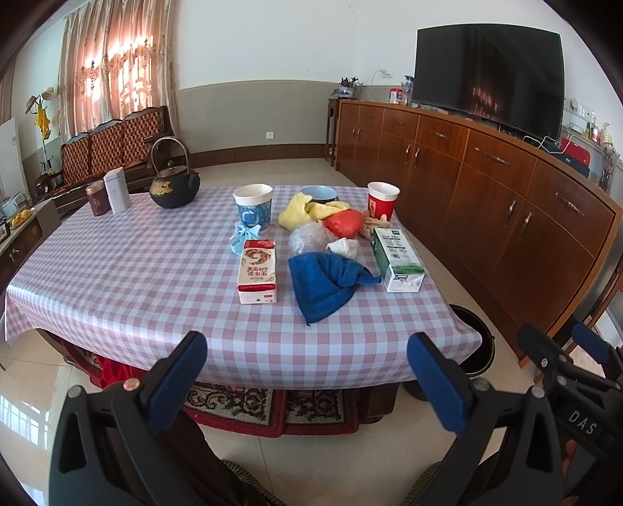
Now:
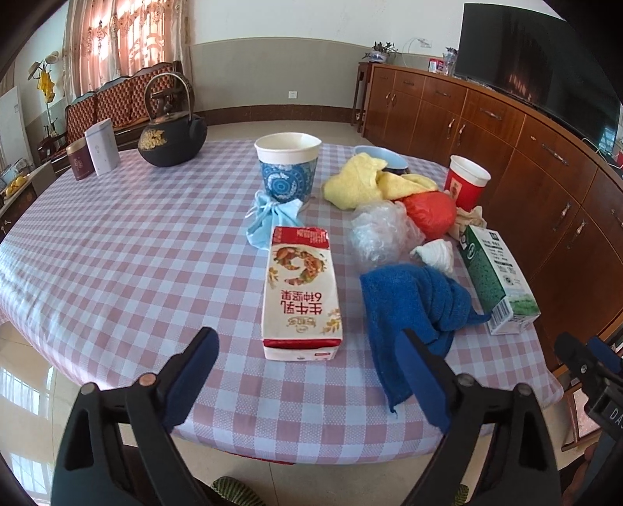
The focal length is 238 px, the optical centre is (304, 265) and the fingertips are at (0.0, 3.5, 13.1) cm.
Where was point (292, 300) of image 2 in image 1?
[252, 270]
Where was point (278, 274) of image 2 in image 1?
[246, 260]
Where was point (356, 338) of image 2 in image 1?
[290, 293]
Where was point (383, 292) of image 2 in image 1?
[299, 264]
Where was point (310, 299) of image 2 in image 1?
[262, 269]
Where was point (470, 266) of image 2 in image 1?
[377, 254]
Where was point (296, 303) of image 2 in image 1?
[254, 271]
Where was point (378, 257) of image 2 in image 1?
[301, 251]
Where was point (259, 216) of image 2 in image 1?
[238, 237]
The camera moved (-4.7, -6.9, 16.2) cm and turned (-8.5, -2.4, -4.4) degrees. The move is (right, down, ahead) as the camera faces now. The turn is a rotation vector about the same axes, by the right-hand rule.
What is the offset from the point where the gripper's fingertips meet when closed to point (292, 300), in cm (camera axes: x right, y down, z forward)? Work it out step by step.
In image 1: (252, 270)
Lens distortion: small
Without the rotation = (252, 270) rotated by (8.5, 2.4, 4.4) degrees = (263, 231)
Shift in y = 231 - 300 = -69 px
Pixels from centre = 231 - 265 = -34 px
Depth = (focal length * move down - pixels from centre * move ahead) / shift = (238 * (-6.9) - (-34) * 16.2) / (-69) = (-1642.2 - (-550.8)) / (-69) = -1091.4 / (-69) = 15.8 cm
Right of the camera = (x - centre x) * depth / focal length = (292 - 304) * 15.8 / 238 = -0.8 cm
Down from the camera = (y - centre y) * depth / focal length = (300 - 265) * 15.8 / 238 = 2.3 cm
Offset = (right, down, depth) - fingertips = (-0.8, 2.3, 15.8) - (0.0, 3.5, 13.1) = (-0.8, -1.2, 2.7) cm
Between the fingers? no
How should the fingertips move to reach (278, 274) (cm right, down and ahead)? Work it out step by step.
In image 1: (246, 260)
Lens distortion: small
Without the rotation = (246, 260) rotated by (8.5, 2.4, 4.4) degrees = (258, 220)
Shift in y = 220 - 274 = -54 px
Pixels from centre = 220 - 265 = -45 px
Depth = (focal length * move down - pixels from centre * move ahead) / shift = (238 * (-6.9) - (-45) * 16.2) / (-54) = (-1642.2 - (-729)) / (-54) = -913.2 / (-54) = 16.9 cm
Right of the camera = (x - centre x) * depth / focal length = (278 - 304) * 16.9 / 238 = -1.8 cm
Down from the camera = (y - centre y) * depth / focal length = (274 - 265) * 16.9 / 238 = 0.6 cm
Offset = (right, down, depth) - fingertips = (-1.8, 0.6, 16.9) - (0.0, 3.5, 13.1) = (-1.8, -2.9, 3.8) cm
Between the fingers? no
